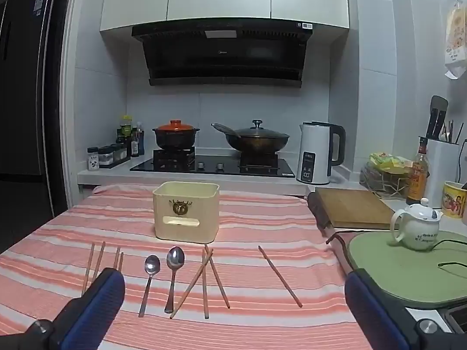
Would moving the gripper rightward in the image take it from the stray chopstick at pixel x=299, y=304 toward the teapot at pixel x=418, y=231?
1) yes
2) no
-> 1
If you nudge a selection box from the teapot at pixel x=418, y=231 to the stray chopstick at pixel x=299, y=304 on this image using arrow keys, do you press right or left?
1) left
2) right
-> 1
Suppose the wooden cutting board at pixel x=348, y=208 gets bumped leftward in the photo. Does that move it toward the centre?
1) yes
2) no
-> 1
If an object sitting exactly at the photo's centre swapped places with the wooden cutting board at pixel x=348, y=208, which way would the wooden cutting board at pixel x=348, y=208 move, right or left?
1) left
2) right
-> 1
